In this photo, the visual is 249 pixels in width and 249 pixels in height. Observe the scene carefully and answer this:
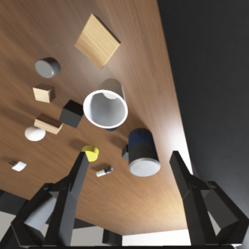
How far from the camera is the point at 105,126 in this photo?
0.206 metres

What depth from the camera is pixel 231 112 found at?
389mm

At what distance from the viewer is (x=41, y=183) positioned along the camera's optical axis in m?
0.546

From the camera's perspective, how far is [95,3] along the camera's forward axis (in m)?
0.179

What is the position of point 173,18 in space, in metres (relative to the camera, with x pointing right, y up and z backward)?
(0.252, 0.541, -0.577)

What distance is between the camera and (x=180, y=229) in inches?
44.70

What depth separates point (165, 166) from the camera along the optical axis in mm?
446

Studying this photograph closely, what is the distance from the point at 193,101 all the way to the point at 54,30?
75.7 centimetres

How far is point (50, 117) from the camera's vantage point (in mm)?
310

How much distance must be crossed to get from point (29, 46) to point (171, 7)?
0.685 meters

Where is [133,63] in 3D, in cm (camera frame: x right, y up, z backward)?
(2.0, 12.1, -22.8)

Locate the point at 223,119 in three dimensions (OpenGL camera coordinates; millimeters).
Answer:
(407, 21, -454)

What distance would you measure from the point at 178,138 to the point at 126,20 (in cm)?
31.6

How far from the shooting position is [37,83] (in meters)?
0.257

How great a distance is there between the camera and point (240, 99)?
1.077 ft

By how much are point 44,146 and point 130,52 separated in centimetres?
38.4
